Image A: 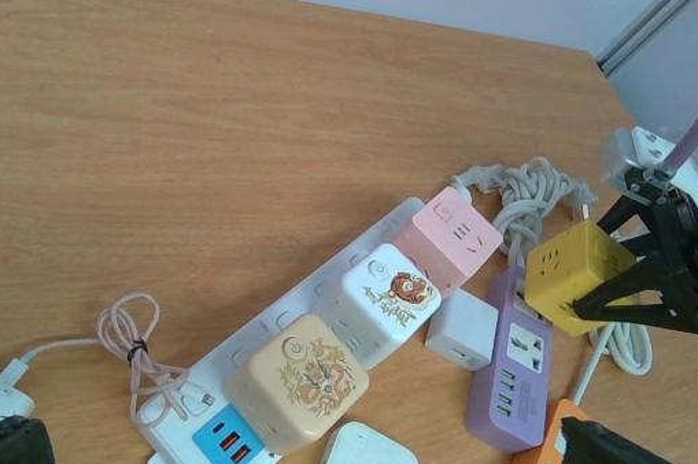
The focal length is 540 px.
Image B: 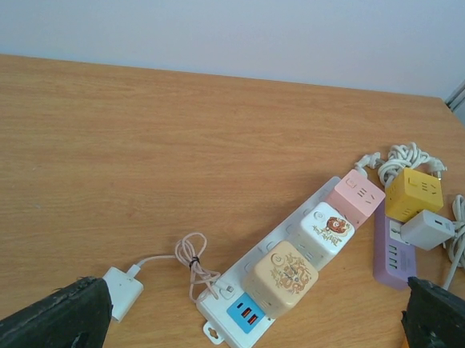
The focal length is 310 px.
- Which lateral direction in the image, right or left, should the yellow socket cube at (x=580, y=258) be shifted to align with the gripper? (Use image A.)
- left
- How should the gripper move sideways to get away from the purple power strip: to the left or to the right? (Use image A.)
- left
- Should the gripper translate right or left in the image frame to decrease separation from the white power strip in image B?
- left
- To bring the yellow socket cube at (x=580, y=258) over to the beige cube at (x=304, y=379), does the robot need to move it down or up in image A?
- down
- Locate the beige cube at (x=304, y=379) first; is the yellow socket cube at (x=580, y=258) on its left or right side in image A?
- right
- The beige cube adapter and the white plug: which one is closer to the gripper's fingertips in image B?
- the beige cube adapter
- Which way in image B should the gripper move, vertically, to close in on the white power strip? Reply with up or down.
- down
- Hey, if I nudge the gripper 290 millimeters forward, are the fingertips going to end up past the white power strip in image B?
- yes
